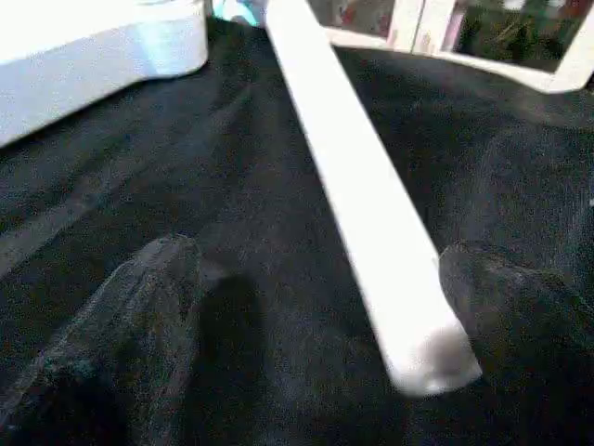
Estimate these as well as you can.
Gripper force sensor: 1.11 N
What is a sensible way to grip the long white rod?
Gently, across its narrow width
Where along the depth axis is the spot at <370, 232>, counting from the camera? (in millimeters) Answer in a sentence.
Measured from the camera, the spot at <370, 232> is 123 mm away.
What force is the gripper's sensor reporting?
The gripper's force sensor reports 1.11 N.
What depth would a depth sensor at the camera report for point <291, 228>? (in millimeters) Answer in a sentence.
Point <291, 228> is at a depth of 150 mm.
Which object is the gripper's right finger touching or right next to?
The long white rod
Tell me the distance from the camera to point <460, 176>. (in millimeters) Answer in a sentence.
In this image, the depth of point <460, 176> is roughly 164 mm.
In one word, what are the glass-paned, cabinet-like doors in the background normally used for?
Storage
